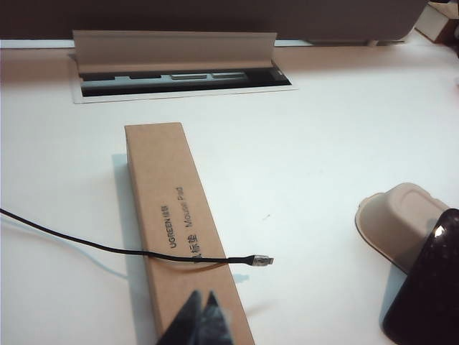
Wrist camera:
remaining gripper advance to the cardboard box near (x=177, y=226)? Answer in m. Tell me briefly.
0.176 m forward.
You're trying to reach the cardboard box near (x=177, y=226). Move left or right? Tell me briefly.
left
